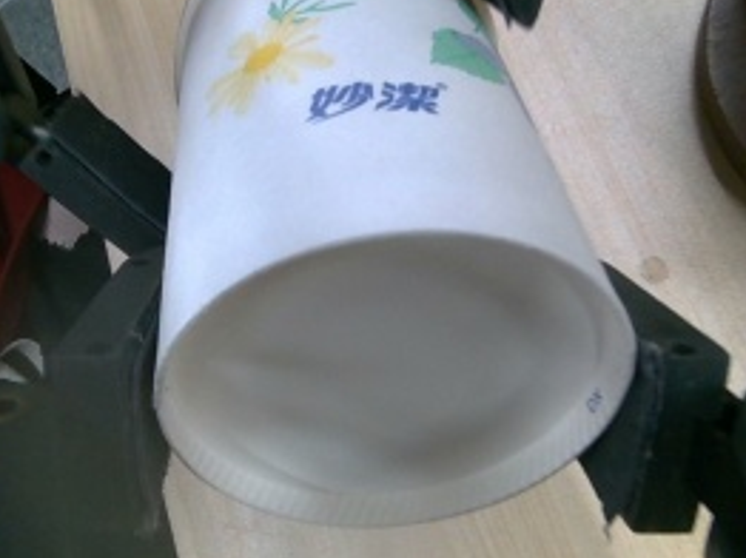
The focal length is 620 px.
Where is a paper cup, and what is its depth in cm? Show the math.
Pixel: (400, 343)
Opposite edges: (162, 315), (534, 135)
Size in the image = √((534 − 162)² + (315 − 135)²) = 413 px
Real size ≈ 4.2 cm
Depth = focal length × real size ÷ size in the image = 620 × 4.2 ÷ 413 = 6.3 cm
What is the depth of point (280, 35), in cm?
7.2
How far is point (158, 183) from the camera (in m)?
0.127
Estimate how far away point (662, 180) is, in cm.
15.0
